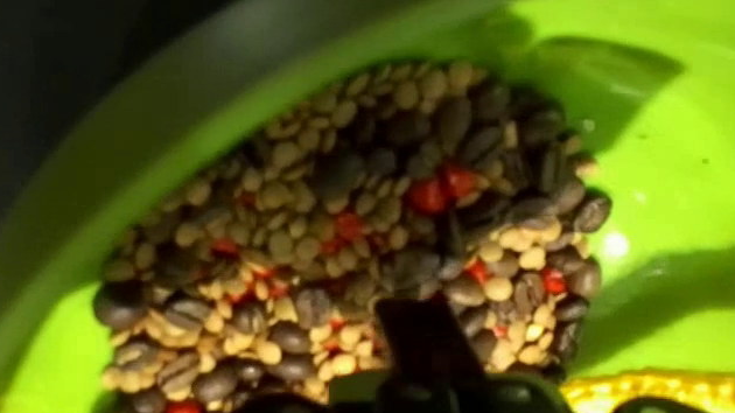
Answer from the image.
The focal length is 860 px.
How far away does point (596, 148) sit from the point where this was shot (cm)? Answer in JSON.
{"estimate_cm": 19.8}
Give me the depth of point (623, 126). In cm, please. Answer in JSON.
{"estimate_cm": 19.6}
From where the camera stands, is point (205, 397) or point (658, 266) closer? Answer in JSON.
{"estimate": "point (205, 397)"}
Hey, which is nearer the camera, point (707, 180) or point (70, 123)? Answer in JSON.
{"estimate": "point (70, 123)"}
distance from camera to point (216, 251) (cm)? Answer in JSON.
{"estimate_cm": 17.2}
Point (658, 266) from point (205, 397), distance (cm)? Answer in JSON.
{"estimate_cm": 11.0}
